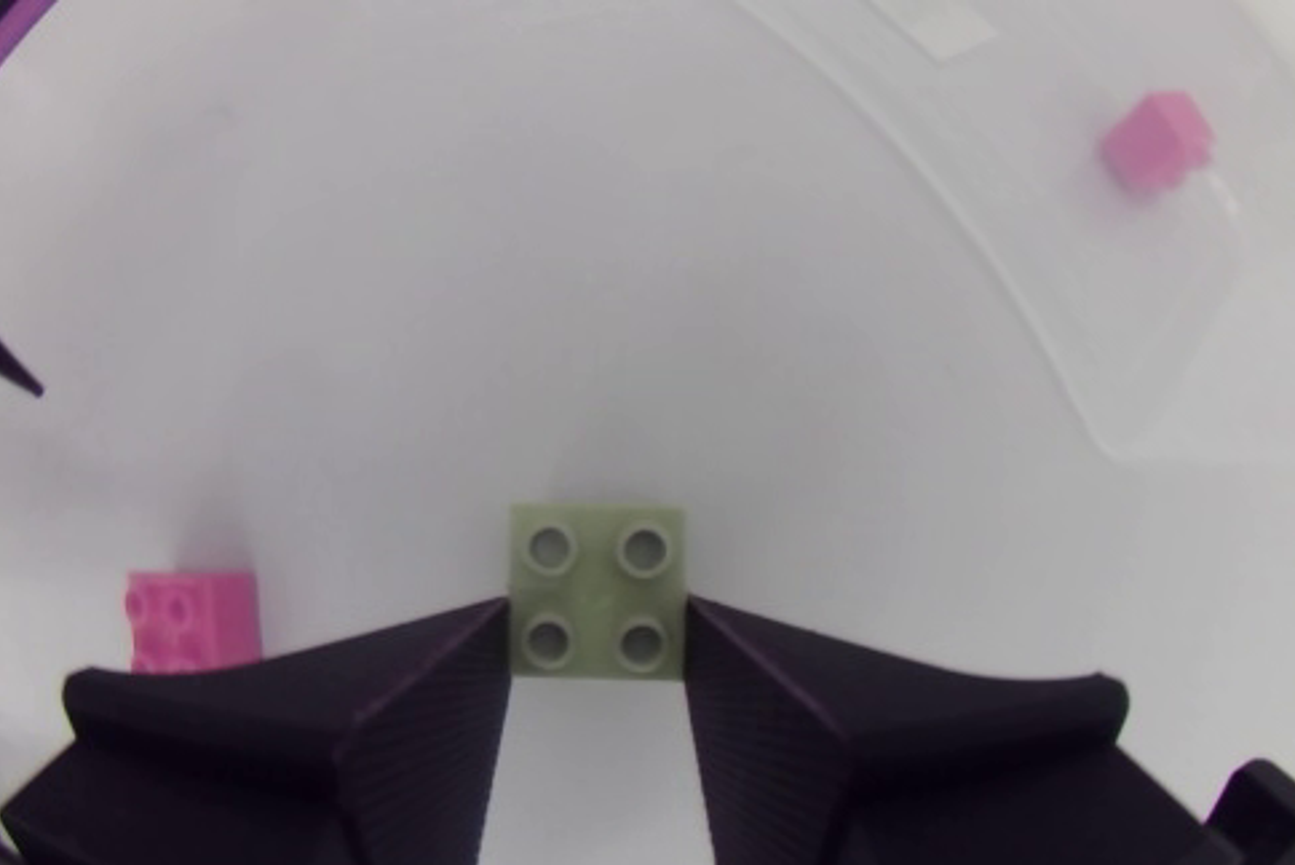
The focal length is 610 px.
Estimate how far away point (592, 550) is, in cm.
9.7
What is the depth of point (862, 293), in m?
0.129
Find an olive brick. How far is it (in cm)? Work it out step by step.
Location: (600, 579)
Endpoints: (509, 591), (686, 591)
Apparent size = 686 − 509 = 177 px
True size ≈ 2.9 cm
Distance = focal length × true size ÷ apparent size = 610 × 2.9 ÷ 177 = 10.0 cm
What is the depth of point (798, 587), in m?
0.122
